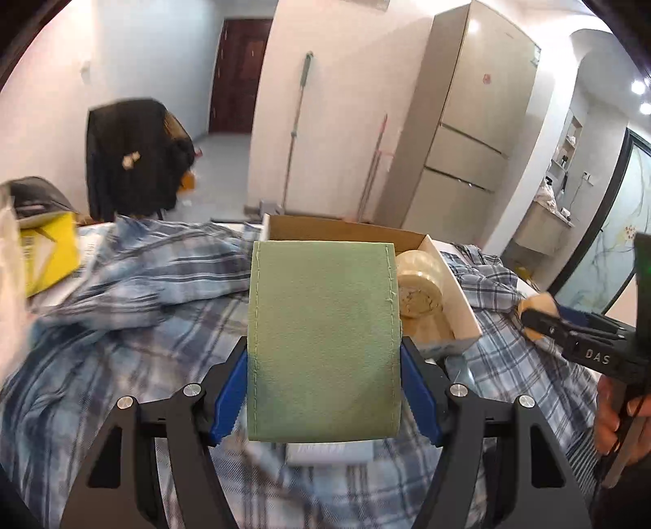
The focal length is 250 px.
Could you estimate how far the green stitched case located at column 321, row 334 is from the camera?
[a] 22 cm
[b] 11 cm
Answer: b
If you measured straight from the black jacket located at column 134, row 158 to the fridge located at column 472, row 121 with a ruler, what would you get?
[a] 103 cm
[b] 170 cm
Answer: b
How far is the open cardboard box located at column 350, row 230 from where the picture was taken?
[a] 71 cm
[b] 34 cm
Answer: b
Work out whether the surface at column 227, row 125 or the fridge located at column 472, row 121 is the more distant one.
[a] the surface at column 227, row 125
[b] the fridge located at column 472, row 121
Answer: a
